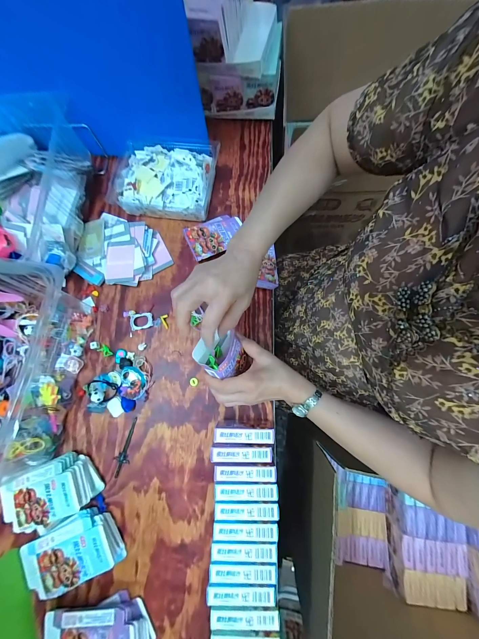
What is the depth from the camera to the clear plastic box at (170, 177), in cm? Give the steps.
Edge pixels: (111, 181), (214, 181)
Real size across the view: about 22.4 cm
Size in the image = 214 - 111 = 103 px
Focal length: about 250 px
Distance from the camera = focal length * real size / size in the image = 250 * 22.4 / 103 = 54.4 cm
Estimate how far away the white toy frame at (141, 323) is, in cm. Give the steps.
Edge pixels: (129, 321), (153, 321)
Real size across the view: about 4.9 cm
Size in the image = 153 - 129 = 24 px
Distance from the camera = focal length * real size / size in the image = 250 * 4.9 / 24 = 51.0 cm
